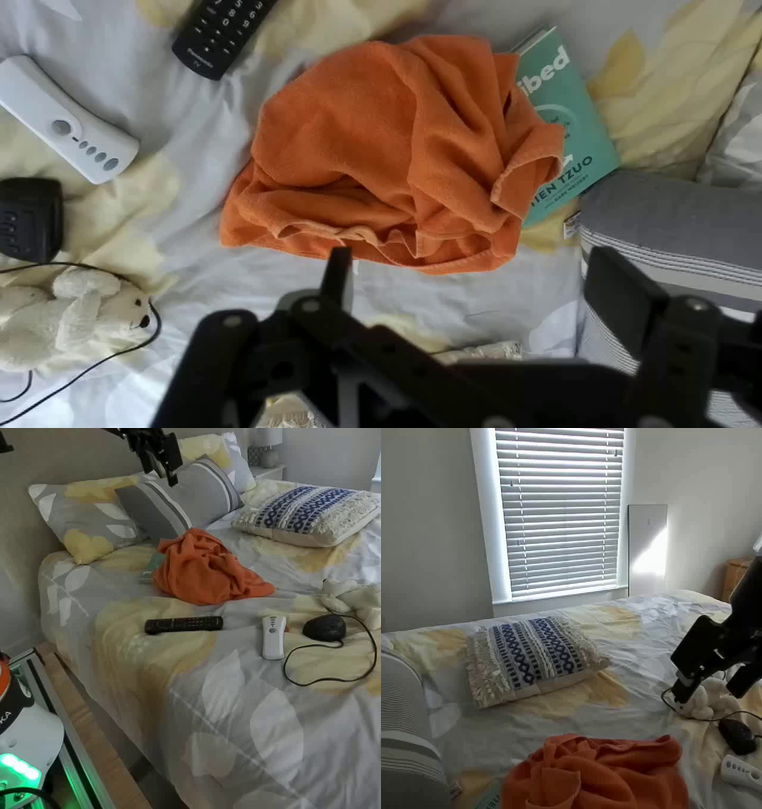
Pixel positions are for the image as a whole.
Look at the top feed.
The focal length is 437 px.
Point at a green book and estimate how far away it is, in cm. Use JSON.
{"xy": [574, 131], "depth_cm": 54.7}
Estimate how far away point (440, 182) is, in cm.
40.8
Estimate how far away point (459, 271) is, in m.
0.53
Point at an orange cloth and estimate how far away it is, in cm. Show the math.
Position in the image: (368, 137)
Endpoints: (256, 129), (559, 171)
Size in pixels = √((559 − 256)² + (171 − 129)²) = 306 px
True size ≈ 31.3 cm
Distance = focal length × true size ÷ size in pixels = 437 × 31.3 ÷ 306 = 44.7 cm
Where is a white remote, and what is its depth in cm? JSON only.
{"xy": [67, 121], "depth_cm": 41.6}
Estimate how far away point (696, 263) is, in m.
0.52
